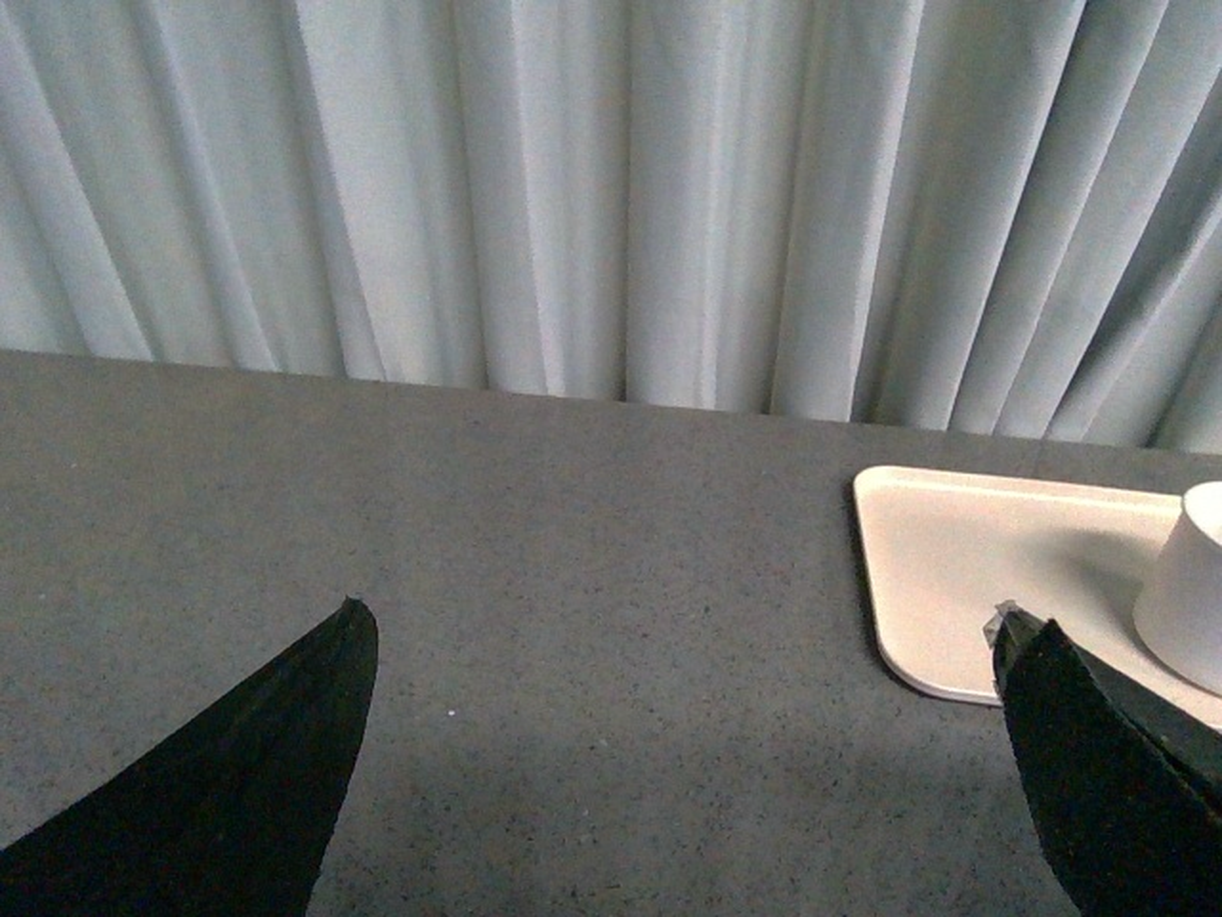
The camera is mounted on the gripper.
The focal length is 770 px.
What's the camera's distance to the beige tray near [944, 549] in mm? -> 510
